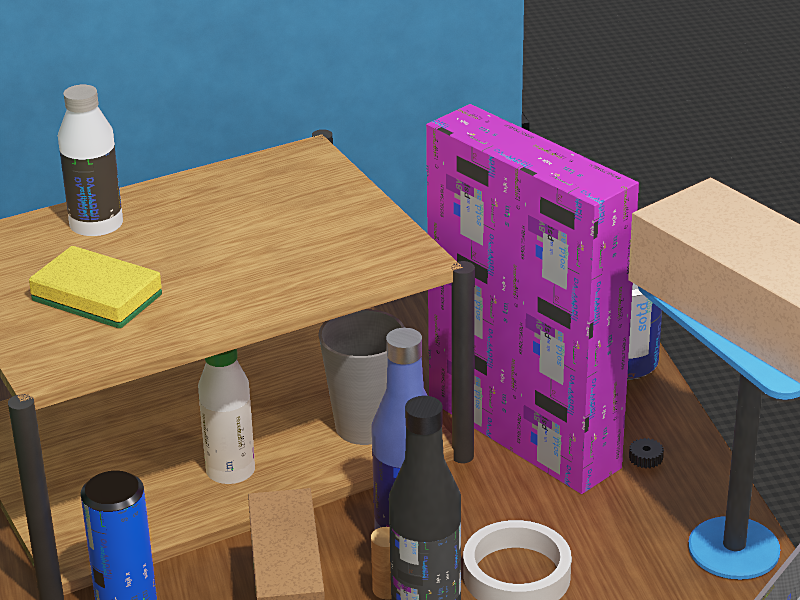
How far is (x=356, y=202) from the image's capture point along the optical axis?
182.2 cm

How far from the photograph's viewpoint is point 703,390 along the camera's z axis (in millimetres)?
2954

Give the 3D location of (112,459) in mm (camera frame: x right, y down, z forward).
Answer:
(-276, 153, 1827)

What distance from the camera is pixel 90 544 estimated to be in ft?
5.288

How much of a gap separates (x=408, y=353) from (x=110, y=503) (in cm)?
27.7

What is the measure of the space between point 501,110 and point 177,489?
2.695 feet

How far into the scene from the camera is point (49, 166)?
2.292 metres

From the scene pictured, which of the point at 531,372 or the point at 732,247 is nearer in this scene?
the point at 732,247

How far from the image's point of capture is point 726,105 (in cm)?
374.3

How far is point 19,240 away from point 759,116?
221.7 centimetres

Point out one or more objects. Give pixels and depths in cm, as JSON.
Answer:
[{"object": "bottle", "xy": [226, 419], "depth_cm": 175.1}, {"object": "can", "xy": [118, 537], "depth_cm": 159.5}]

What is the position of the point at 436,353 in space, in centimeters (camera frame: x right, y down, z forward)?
(3.6, 5.3, 187.5)

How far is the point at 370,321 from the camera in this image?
1.838m

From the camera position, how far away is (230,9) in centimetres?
224.2

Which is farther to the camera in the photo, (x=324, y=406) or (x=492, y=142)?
(x=324, y=406)

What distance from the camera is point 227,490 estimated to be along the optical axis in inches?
70.26

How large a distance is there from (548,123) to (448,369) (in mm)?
1883

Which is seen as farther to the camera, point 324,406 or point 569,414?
point 324,406
